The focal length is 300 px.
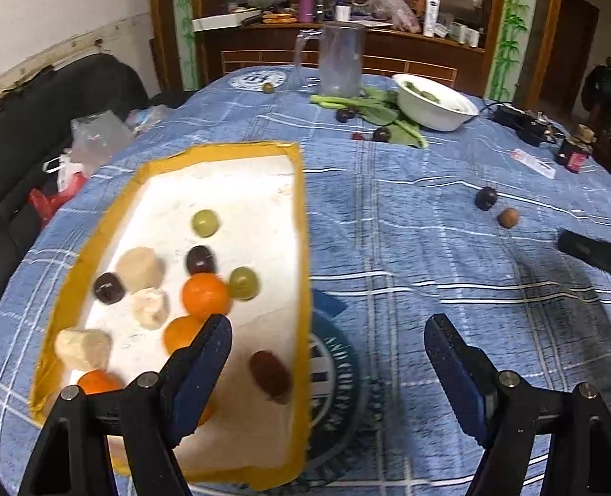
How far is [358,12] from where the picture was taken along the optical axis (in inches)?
37.39

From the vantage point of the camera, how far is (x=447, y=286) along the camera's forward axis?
0.754 feet

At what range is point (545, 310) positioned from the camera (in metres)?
0.20

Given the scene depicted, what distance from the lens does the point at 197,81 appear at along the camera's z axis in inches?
52.78

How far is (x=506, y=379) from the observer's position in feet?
0.22

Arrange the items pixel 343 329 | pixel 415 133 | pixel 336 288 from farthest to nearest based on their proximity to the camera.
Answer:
pixel 415 133, pixel 336 288, pixel 343 329

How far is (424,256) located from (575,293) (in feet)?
0.58

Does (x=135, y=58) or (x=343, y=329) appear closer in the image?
(x=343, y=329)

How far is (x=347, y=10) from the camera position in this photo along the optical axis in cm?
92.4

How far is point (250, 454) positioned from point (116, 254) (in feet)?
0.71

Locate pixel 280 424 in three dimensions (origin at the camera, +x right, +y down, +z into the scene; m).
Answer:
(-0.017, 0.107, 0.160)

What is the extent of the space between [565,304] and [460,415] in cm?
23.9

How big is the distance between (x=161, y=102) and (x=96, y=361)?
1272 millimetres

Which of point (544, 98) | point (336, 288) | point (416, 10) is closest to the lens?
point (336, 288)

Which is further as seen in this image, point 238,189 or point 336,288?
point 238,189

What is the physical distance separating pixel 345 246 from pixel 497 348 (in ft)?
0.51

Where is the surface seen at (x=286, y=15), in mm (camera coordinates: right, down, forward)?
(-96, -907, 919)

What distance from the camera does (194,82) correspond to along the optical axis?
134.8cm

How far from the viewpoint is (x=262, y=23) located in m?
0.93

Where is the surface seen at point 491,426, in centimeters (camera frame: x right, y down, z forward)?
(4.7, 4.8, 5.7)

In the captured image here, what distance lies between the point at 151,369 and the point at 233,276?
3.70 inches

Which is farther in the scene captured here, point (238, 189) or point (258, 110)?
point (258, 110)

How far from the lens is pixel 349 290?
230 mm
